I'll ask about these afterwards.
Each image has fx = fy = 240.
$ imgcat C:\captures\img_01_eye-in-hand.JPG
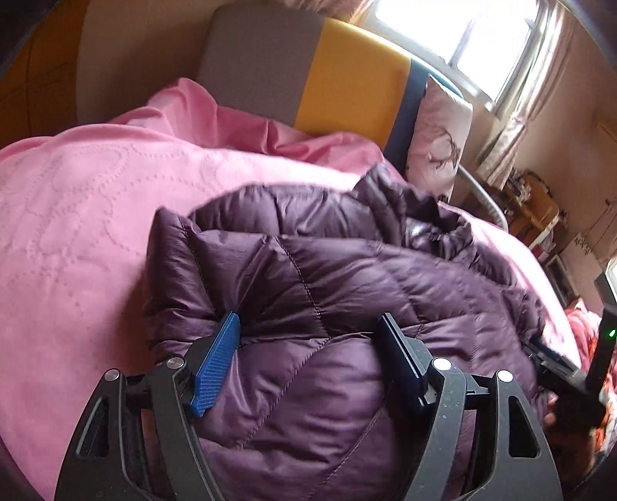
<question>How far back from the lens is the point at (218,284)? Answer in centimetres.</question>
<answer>10.8 centimetres</answer>
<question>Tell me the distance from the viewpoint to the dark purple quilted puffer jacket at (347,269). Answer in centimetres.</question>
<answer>12.5 centimetres</answer>
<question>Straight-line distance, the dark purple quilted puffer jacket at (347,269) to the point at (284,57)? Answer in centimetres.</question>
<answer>81.5 centimetres</answer>
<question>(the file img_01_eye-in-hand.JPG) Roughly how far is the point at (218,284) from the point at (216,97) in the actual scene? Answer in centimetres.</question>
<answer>78.5 centimetres</answer>
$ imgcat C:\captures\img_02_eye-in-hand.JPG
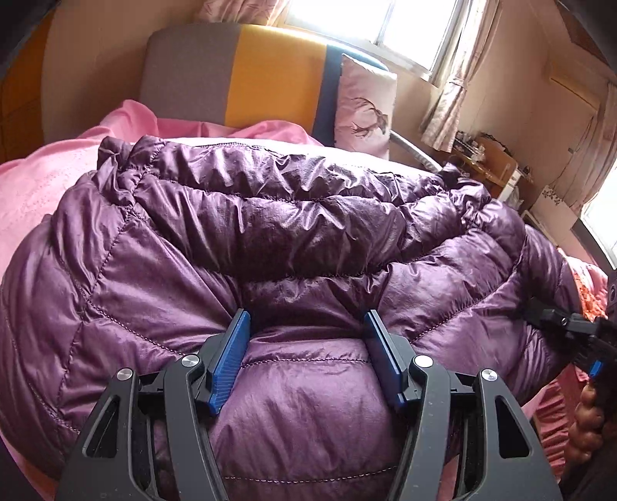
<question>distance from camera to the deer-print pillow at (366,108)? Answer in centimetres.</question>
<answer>85.1 centimetres</answer>
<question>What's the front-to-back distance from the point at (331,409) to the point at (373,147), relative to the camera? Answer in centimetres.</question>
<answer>87.8 centimetres</answer>
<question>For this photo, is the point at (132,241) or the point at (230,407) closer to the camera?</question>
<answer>the point at (230,407)</answer>
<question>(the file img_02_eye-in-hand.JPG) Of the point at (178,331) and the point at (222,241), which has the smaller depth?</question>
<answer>the point at (178,331)</answer>
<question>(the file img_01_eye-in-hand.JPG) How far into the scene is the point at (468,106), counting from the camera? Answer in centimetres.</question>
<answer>72.5 centimetres</answer>
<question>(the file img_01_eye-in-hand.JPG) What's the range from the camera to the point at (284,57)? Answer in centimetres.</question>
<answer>57.9 centimetres</answer>
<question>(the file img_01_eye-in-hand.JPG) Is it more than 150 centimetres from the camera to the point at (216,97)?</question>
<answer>no</answer>
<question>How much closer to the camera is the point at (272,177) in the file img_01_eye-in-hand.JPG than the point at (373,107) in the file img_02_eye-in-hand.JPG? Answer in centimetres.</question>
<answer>59.8 centimetres</answer>
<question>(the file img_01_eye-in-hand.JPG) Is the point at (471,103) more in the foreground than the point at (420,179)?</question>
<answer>no</answer>
